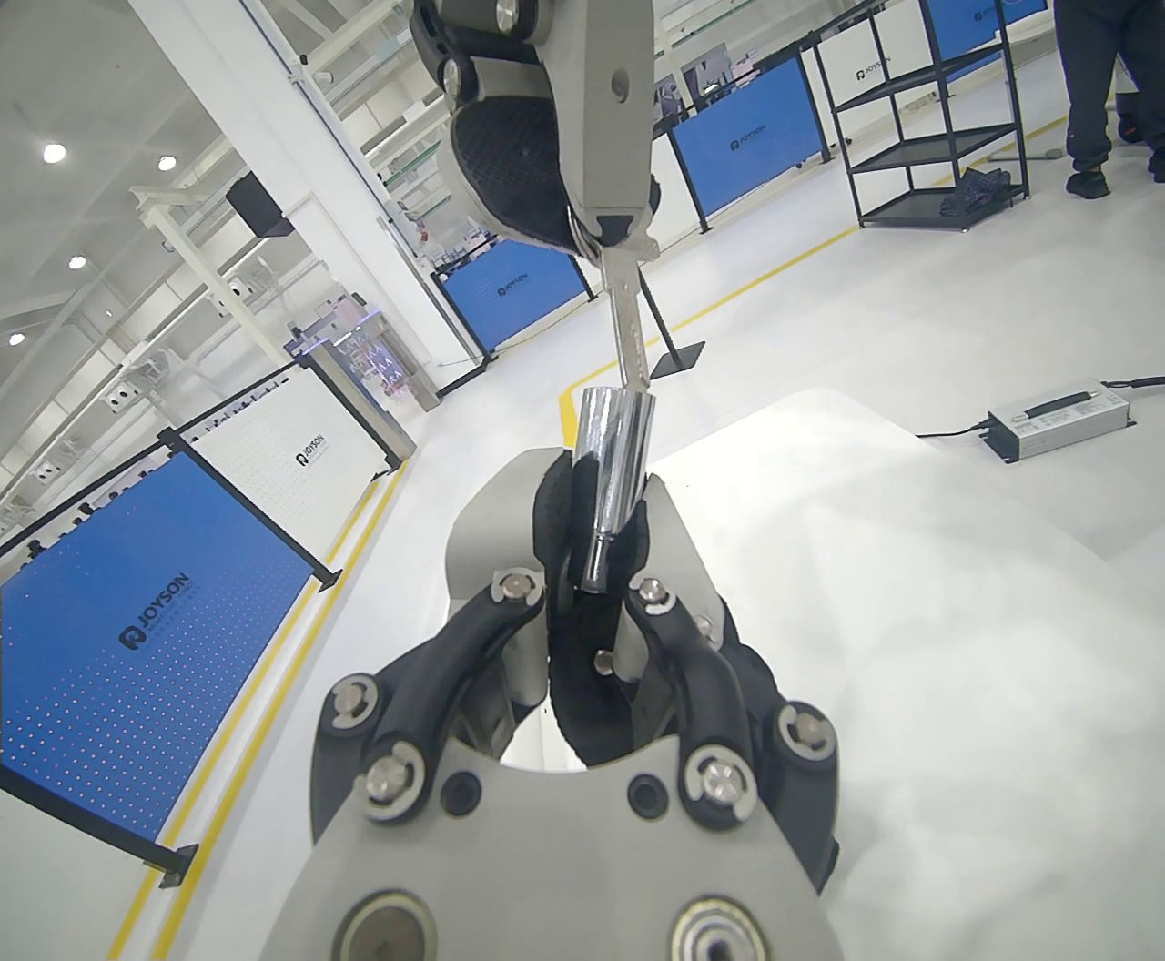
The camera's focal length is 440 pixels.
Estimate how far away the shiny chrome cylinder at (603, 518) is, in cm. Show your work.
True span: about 5.1 cm
Opposite edges: (595, 592), (618, 389)
Apparent span = sqrt((618 - 595)^2 + (592 - 389)^2) = 204 px
Depth = focal length * true span / apparent span = 440 * 5.1 / 204 = 11.0 cm
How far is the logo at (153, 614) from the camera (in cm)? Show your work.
True span: about 38.0 cm
Opposite edges: (124, 645), (190, 577)
Apparent span = sqrt((190 - 124)^2 + (645 - 577)^2) = 95 px
Depth = focal length * true span / apparent span = 440 * 38.0 / 95 = 176.0 cm
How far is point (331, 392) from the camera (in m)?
3.60
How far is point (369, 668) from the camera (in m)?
1.76
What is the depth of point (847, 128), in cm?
417.8
